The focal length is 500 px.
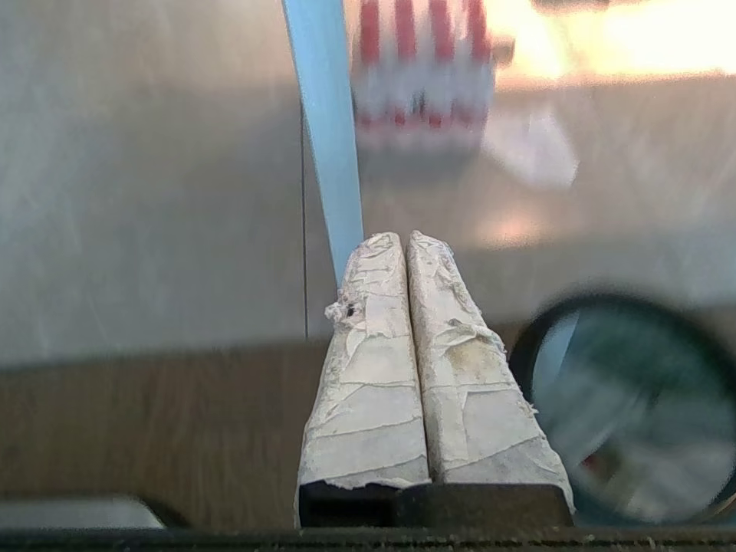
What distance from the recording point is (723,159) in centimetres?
99.9

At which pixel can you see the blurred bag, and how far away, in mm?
(634, 415), 474 mm

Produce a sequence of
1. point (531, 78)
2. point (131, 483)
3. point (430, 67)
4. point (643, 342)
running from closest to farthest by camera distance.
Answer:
1. point (643, 342)
2. point (131, 483)
3. point (430, 67)
4. point (531, 78)

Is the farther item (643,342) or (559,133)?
(559,133)

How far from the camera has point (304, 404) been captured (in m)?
0.750

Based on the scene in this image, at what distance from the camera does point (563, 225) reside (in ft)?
2.998

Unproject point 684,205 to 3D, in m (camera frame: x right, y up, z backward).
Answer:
(0.599, 0.133, -0.938)

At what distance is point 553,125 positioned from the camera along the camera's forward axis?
1049 millimetres

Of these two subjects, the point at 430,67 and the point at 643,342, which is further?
the point at 430,67

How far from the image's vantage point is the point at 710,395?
1.489 ft

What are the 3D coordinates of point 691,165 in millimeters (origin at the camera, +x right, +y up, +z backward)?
(647, 222, -990)

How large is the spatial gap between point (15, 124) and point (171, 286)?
1.990 feet

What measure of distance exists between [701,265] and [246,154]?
2.875 feet

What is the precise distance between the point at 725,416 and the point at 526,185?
611 mm

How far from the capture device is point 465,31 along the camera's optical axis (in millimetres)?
861

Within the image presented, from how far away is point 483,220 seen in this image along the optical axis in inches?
36.34

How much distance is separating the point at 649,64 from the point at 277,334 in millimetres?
1057

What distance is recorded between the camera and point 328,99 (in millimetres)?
408
